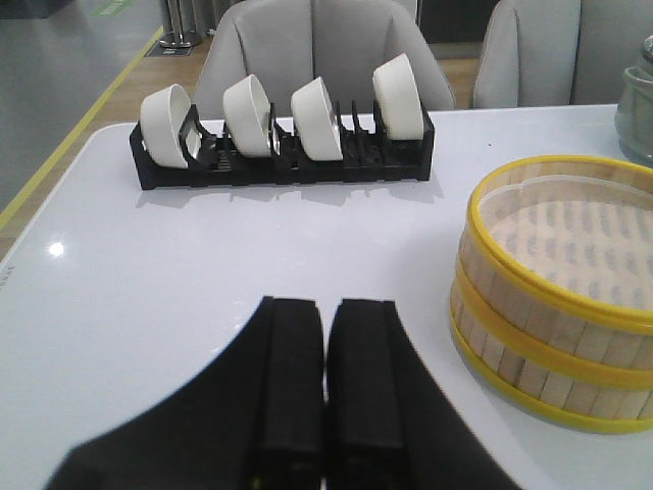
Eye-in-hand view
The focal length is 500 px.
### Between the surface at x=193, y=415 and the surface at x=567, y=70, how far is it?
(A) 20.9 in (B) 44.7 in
B

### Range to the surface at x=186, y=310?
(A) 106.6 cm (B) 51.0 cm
B

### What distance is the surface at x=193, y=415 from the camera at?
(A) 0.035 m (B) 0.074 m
B

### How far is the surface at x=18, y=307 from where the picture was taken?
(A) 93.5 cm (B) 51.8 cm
B

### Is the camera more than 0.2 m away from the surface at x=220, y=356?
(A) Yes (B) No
B

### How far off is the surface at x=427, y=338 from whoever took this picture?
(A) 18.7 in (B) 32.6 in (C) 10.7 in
A

